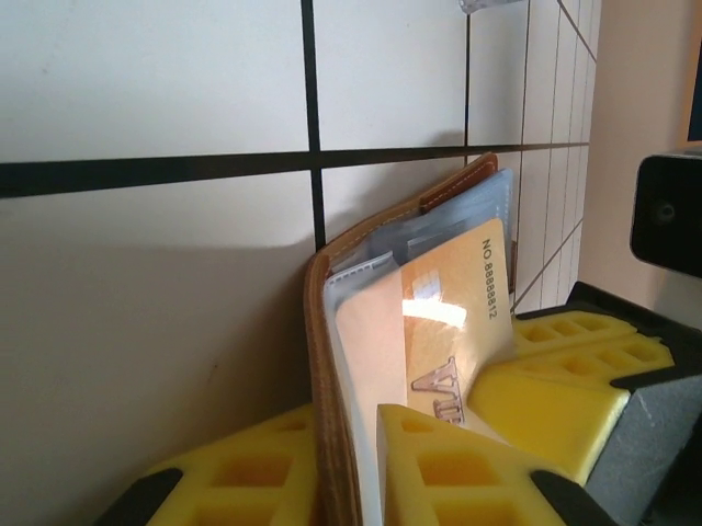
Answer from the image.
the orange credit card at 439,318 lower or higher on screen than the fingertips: Higher.
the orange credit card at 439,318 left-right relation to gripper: Right.
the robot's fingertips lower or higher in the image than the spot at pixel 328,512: Higher.
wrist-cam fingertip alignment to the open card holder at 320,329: Left by 0.7 cm, up by 2.3 cm.
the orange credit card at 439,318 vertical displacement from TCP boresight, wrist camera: Up by 0.9 cm.
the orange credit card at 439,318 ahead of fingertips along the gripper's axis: 2.7 cm.
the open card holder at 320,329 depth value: 8.5 cm.
